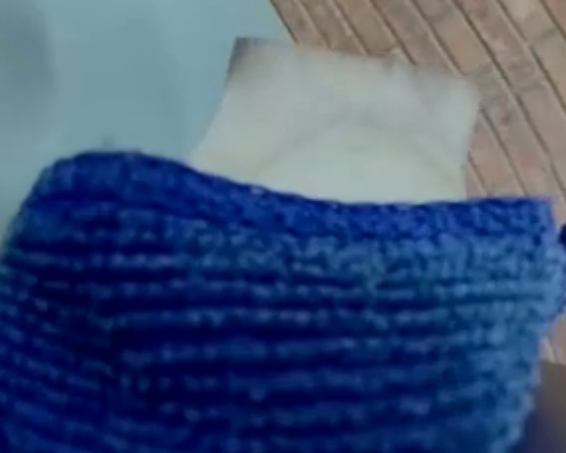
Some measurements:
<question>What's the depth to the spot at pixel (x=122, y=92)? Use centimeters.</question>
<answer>27.9 cm</answer>
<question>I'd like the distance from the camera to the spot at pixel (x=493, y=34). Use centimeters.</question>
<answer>33.6 cm</answer>
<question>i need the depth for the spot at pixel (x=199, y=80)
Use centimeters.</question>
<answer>35.4 cm</answer>
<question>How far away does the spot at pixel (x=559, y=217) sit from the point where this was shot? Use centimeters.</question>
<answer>38.3 cm</answer>
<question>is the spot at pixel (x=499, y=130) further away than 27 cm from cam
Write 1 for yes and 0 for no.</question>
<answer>1</answer>
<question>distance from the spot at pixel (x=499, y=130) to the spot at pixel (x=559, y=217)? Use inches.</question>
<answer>7.2 in</answer>
